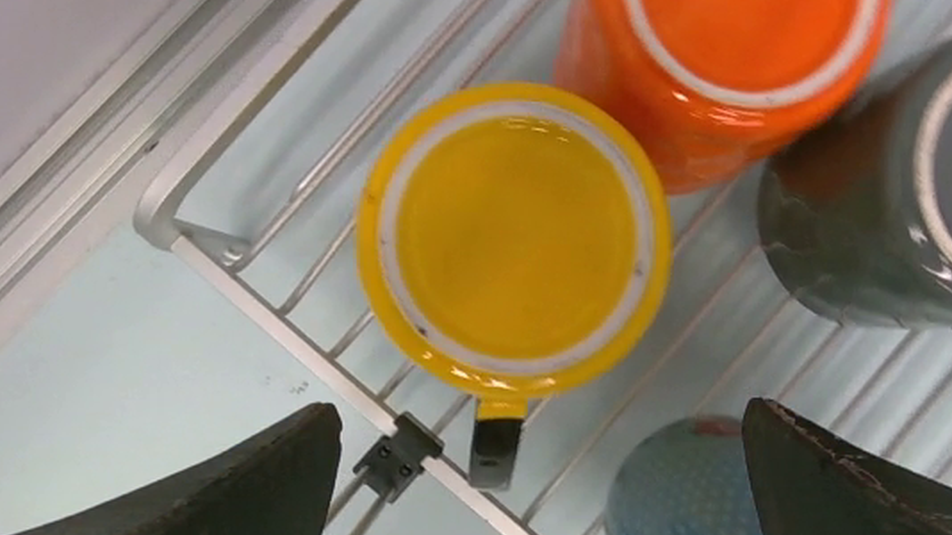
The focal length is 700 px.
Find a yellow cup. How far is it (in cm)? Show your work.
Pixel: (512, 227)
Edge pixels: (435, 103), (592, 377)
Size in pixels = √((592 - 435)² + (377 - 103)²) = 316 px
Physical size ≈ 7.9 cm
Distance = focal length × physical size / size in pixels = 700 × 7.9 / 316 = 17.5 cm
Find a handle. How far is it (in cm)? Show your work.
Pixel: (500, 419)
Edge pixels: (473, 441), (518, 447)
Size in pixels = √((518 - 473)² + (447 - 441)²) = 45 px
Physical size ≈ 1.3 cm
Distance = focal length × physical size / size in pixels = 700 × 1.3 / 45 = 20.2 cm
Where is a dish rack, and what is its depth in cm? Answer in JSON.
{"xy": [250, 204], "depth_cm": 29.4}
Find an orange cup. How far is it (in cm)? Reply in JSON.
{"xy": [726, 22], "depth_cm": 17.8}
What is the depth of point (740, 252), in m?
0.306
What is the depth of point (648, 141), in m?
0.204
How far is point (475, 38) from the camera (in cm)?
29.6
